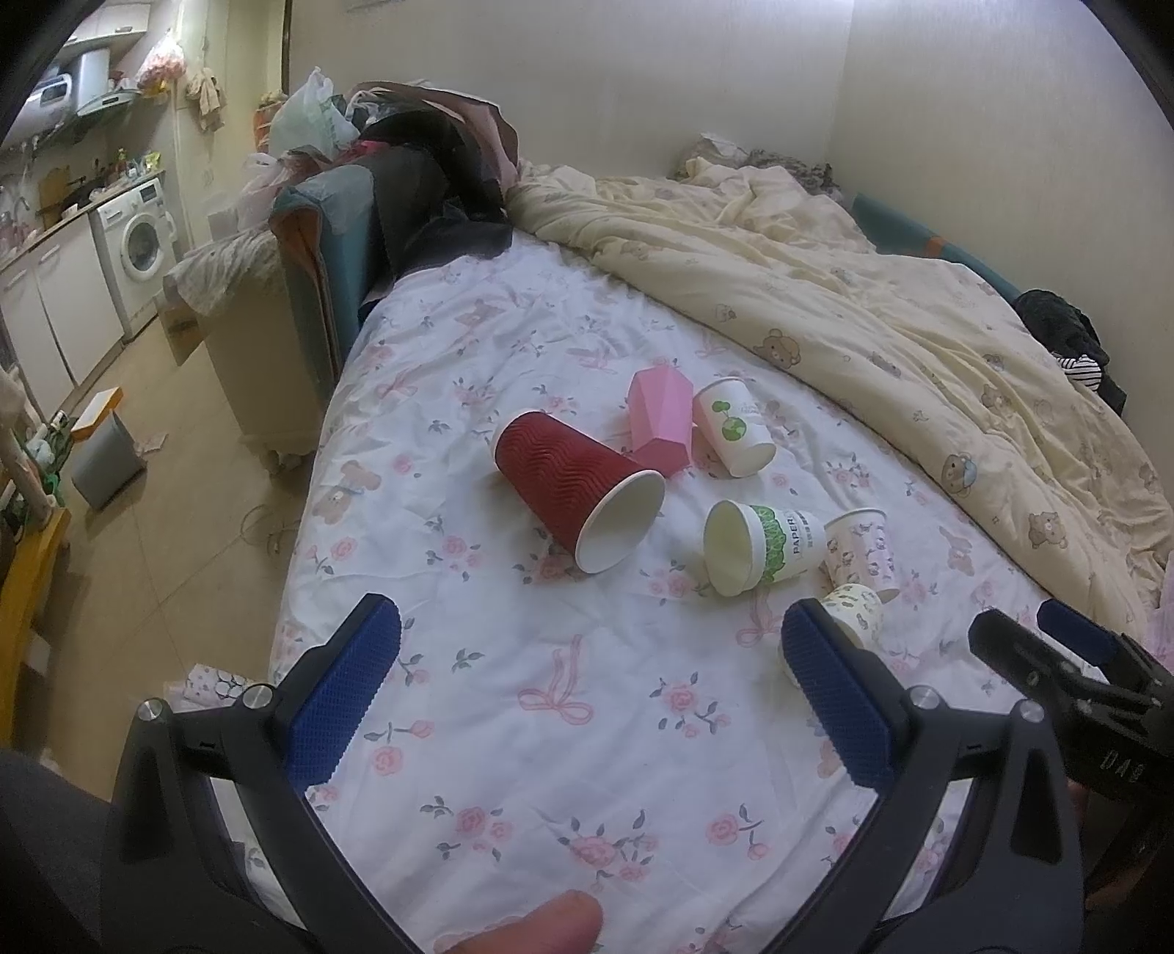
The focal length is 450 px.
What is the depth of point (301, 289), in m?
0.421
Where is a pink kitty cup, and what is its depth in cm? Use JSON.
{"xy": [863, 547], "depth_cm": 31.1}
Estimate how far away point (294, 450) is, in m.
0.876
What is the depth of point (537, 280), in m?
0.677
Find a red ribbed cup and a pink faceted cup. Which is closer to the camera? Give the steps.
Red ribbed cup: pixel (577, 485), depth ~ 30.0 cm
Pink faceted cup: pixel (661, 423), depth ~ 39.6 cm
Compare the depths: 30.0 < 39.6
Answer: red ribbed cup
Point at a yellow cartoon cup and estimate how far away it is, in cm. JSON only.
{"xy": [852, 613], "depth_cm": 25.6}
